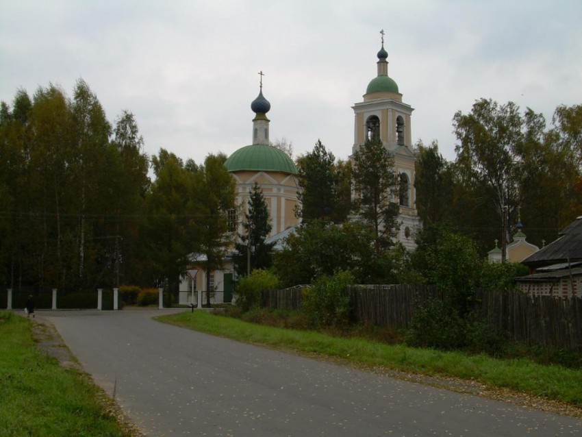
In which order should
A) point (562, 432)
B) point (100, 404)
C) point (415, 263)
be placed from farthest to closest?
point (415, 263) > point (100, 404) > point (562, 432)

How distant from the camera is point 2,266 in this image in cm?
4550

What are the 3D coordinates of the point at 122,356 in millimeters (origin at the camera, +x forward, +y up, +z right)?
(16781, -3270, -4000)

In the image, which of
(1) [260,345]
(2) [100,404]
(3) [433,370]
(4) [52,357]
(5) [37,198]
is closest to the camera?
(2) [100,404]

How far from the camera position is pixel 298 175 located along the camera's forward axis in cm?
5756

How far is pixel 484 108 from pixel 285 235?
17.6 meters

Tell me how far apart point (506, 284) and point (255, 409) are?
374 inches

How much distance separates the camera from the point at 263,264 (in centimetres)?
4716

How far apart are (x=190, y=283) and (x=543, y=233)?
1123 inches

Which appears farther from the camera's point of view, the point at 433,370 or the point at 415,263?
the point at 415,263

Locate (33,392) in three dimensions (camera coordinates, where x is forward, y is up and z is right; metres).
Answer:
(9.95, -2.45, -3.62)

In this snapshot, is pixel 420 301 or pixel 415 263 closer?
pixel 420 301

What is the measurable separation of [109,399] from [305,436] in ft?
13.0

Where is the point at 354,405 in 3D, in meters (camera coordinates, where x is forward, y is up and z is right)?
(9.99, -2.63, 0.89)

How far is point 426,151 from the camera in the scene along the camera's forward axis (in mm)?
56656

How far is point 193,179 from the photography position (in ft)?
176

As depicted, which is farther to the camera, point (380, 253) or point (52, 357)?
point (380, 253)

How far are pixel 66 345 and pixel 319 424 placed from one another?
12836mm

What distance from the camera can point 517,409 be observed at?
385 inches

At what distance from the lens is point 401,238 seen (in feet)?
177

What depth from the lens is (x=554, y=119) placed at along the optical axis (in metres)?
46.2

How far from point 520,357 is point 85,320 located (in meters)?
23.2

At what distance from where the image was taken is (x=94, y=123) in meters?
47.1
